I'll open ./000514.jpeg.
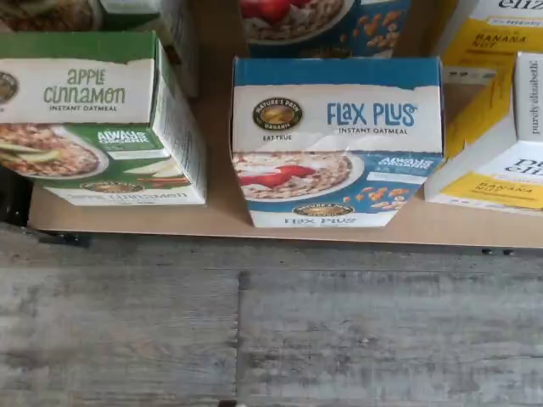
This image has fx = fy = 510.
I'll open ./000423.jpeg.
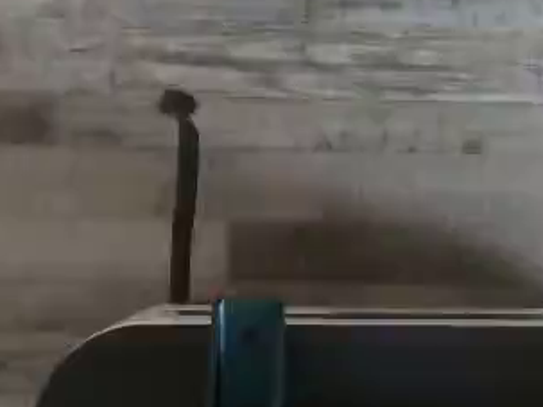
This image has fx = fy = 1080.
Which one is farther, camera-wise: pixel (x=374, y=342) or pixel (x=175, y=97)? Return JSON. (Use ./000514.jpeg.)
{"estimate": "pixel (x=374, y=342)"}
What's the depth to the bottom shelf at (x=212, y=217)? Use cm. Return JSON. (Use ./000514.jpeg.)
{"estimate_cm": 49.7}
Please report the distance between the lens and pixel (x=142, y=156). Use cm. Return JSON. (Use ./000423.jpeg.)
{"estimate_cm": 100.5}
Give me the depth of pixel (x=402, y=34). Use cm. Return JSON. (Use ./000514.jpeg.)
{"estimate_cm": 53.9}
